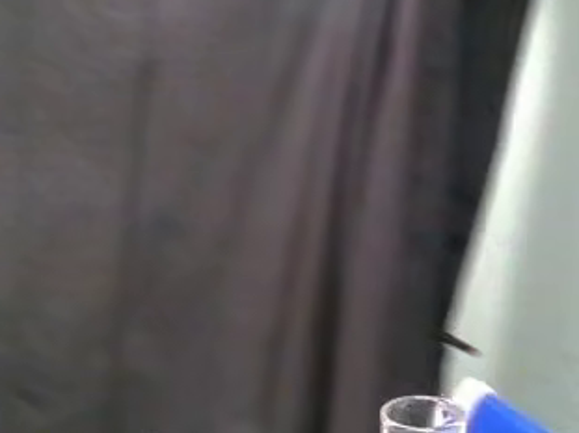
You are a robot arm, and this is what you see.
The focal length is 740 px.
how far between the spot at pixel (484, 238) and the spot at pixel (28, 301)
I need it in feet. 2.8 feet
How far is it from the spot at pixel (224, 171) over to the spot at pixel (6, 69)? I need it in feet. 1.3 feet
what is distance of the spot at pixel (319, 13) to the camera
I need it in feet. 4.1 feet
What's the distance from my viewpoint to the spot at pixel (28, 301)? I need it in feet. 4.3 feet
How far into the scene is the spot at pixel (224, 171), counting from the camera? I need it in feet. 4.2 feet
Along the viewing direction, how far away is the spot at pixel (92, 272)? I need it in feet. 4.3 feet
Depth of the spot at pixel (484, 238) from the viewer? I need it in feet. 4.8 feet
